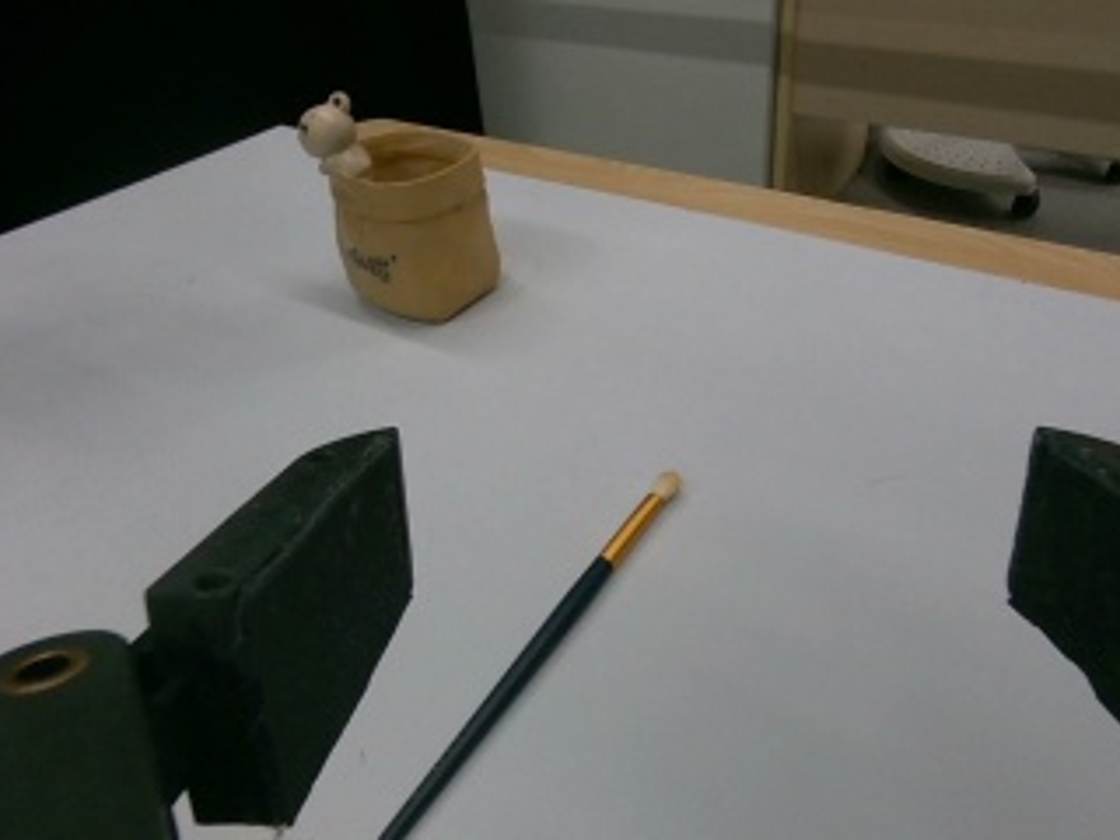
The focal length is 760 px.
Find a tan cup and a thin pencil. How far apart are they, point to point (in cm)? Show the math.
Tan cup: pixel (414, 232), depth ≈ 35.9 cm
Thin pencil: pixel (586, 589), depth ≈ 25.1 cm
Offset in the image plane ≈ 16.9 cm
Depth offset = 35.9 - 25.1 = 10.8 cm
Total distance = √(offset in the image plane² + depth offset²) = √(16.9² + 10.8²) = 20.1 cm
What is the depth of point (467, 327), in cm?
38.8
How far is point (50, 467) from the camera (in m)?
0.32
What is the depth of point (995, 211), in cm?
179.0
